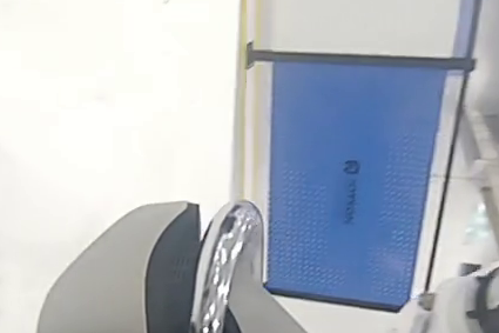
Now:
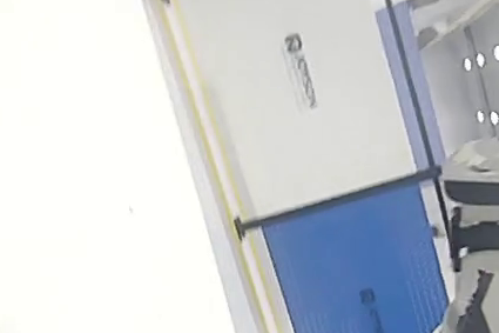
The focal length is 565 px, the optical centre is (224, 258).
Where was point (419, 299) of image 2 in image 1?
[394, 183]
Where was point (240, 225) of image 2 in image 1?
[251, 52]
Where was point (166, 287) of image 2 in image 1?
[181, 112]
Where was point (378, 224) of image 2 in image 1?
[386, 97]
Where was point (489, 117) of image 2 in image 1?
out of view
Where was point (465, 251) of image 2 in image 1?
out of view
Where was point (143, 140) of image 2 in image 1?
out of view
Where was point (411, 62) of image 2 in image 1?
out of view
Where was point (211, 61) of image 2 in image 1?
out of view
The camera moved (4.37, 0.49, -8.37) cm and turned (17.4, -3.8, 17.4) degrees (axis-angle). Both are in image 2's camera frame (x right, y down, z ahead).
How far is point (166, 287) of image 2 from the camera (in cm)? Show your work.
In image 1: (181, 112)
Lens distortion: small
Corrected for the turn = (181, 112) rotated by (-17.4, 3.8, -17.4) degrees = (204, 298)
Parallax in x = 204 − 166 = 38 px
Pixels from centre = 204 − 224 = -20 px
Depth = (focal length × move right − pixels from centre × move ahead) / parallax = (565 × 4.37 − (-20) × (-8.37)) / 38 = (2469.05 − 167.4) / 38 = 2301.65 / 38 = 60.6 cm
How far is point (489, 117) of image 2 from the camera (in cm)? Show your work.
In image 1: out of view, so can't triangulate
Estimated depth ≈ 668.8 cm
